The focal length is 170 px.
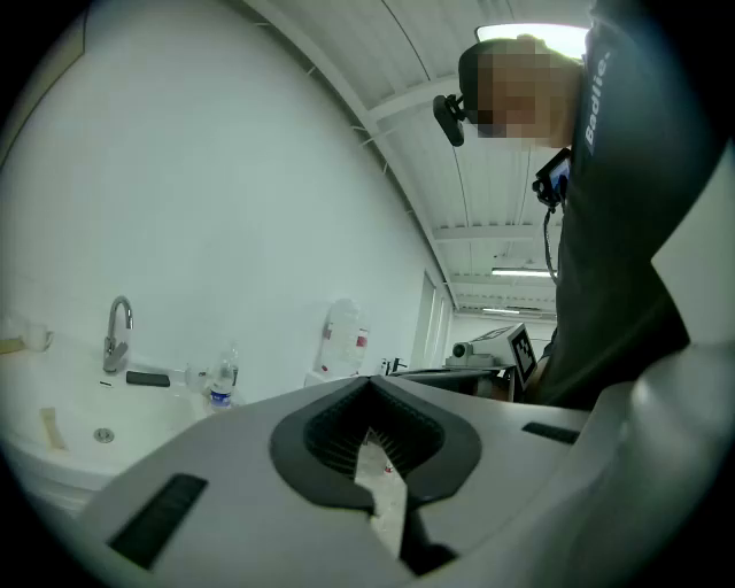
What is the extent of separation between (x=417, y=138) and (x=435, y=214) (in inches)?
43.82

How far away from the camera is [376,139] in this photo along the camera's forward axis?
1.244 meters

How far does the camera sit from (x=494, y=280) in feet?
10.744

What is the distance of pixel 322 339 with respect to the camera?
40.79 inches

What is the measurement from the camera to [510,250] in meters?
2.449

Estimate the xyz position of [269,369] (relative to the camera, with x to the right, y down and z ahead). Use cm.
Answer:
(-48.5, 37.9, 75.1)

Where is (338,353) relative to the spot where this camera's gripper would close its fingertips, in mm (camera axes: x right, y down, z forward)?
(-169, 281, 811)

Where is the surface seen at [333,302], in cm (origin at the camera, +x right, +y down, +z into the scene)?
(-21.8, 6.4, 110.5)

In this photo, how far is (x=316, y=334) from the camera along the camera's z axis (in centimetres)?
99.9

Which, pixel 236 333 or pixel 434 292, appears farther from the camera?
pixel 434 292

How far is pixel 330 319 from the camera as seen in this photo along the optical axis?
1031 mm

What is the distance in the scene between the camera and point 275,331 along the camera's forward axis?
0.783 metres

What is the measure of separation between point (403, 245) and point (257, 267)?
1.644 m

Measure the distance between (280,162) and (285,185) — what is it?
13.2 centimetres

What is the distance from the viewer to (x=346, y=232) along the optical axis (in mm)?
1172

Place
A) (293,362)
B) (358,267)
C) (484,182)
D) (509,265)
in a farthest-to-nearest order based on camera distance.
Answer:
1. (509,265)
2. (484,182)
3. (358,267)
4. (293,362)

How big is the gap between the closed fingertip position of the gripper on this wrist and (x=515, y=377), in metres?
0.162

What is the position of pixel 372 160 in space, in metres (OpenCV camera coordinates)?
(0.050, -1.253, 1.401)

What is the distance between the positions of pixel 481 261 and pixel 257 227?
3.553 meters

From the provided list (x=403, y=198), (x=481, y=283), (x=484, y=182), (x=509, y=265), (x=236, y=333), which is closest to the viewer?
(x=236, y=333)

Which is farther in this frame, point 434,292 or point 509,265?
point 434,292

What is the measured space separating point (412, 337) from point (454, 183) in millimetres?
2035

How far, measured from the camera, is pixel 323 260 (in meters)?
1.018

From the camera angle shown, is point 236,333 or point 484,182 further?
point 484,182

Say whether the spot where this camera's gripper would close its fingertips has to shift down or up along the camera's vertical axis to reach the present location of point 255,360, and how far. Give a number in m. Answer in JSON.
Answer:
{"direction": "down", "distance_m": 0.260}

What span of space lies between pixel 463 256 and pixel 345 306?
2.886 m

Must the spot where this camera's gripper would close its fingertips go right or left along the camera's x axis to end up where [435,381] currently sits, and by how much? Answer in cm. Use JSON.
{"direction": "right", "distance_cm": 5.1}
